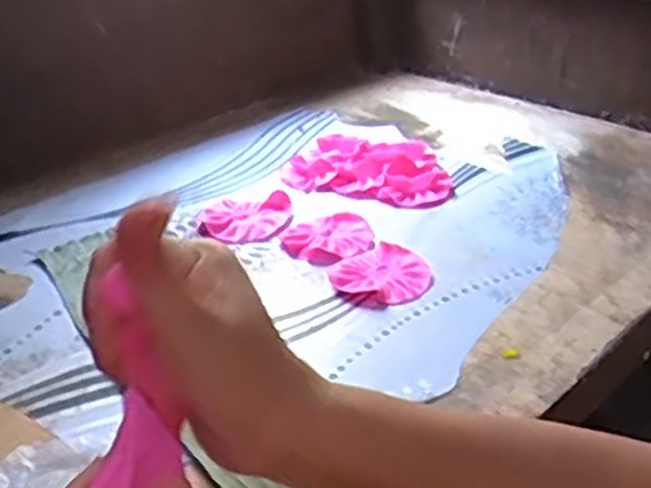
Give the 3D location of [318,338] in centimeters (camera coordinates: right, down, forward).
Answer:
(-0.5, 6.5, 54.9)

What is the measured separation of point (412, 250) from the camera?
2.070ft

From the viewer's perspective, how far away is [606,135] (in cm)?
82.3

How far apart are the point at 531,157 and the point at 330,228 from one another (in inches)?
9.78

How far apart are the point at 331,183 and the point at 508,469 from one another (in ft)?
1.500

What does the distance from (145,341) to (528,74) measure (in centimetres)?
73.2

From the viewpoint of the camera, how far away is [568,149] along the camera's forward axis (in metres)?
0.797

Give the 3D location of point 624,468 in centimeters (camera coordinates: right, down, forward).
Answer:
(12.5, 9.4, 32.9)

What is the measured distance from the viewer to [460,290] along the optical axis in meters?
0.588

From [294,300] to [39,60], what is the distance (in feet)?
1.267

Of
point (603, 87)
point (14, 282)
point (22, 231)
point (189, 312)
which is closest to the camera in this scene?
point (189, 312)

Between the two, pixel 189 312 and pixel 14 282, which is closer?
pixel 189 312

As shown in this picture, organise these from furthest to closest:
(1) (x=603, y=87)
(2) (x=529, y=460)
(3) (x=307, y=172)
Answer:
1. (1) (x=603, y=87)
2. (3) (x=307, y=172)
3. (2) (x=529, y=460)

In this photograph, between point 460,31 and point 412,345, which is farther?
point 460,31

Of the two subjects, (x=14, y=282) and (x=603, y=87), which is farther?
(x=603, y=87)

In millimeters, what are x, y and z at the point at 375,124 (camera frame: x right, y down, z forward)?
(55, -131, 886)

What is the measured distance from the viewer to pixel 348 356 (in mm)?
524

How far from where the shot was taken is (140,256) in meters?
0.264

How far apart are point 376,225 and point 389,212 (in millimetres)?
28

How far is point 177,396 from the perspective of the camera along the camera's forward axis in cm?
28.9

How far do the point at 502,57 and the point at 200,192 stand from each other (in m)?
0.386

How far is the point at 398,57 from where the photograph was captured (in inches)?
39.88

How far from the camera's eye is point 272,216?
27.26 inches
